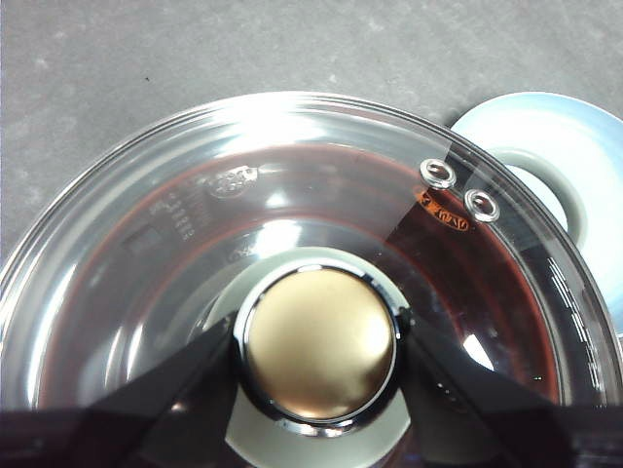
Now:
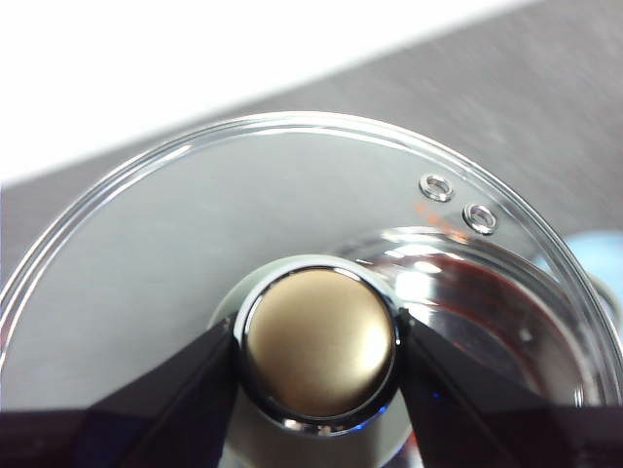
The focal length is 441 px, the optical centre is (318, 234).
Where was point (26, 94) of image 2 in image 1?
out of view
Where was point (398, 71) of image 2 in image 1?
out of view
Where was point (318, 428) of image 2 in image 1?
moved
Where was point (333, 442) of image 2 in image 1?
moved
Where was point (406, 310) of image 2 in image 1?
moved
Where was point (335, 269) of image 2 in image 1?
moved
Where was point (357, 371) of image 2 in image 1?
moved
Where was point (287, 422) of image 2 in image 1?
moved
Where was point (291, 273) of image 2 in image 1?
moved
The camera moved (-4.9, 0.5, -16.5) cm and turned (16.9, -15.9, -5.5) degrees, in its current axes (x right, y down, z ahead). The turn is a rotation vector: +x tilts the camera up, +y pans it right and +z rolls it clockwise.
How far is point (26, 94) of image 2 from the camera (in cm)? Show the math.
In image 1: out of view, so can't triangulate
Depth ≈ 61.2 cm
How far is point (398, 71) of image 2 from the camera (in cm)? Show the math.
In image 1: out of view, so can't triangulate
Depth ≈ 80.4 cm
